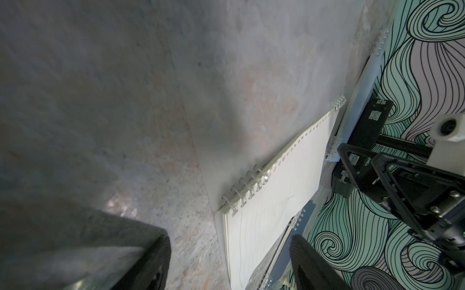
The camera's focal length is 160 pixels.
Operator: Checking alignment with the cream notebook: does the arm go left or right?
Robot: right
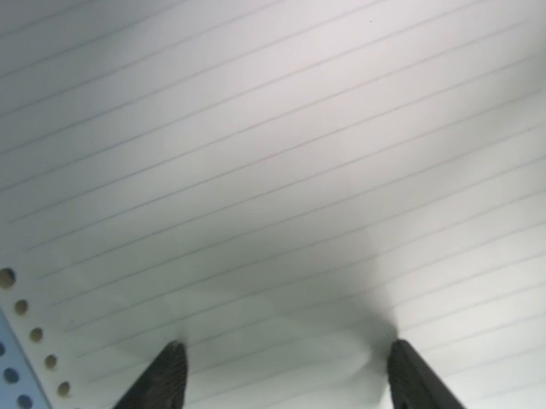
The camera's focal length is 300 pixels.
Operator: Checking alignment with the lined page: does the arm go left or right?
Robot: left
